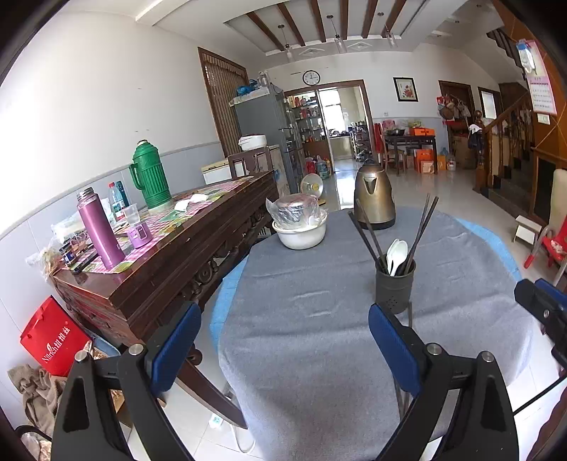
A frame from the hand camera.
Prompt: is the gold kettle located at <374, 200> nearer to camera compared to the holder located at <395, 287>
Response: Nope.

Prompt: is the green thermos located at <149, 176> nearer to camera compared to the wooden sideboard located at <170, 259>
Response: Nope.

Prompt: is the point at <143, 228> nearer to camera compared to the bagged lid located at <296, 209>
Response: Yep.

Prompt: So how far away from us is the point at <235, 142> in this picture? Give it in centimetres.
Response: 276.9cm.

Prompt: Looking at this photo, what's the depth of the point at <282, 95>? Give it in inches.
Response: 115.1in.

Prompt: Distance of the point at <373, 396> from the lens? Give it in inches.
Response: 9.8in.

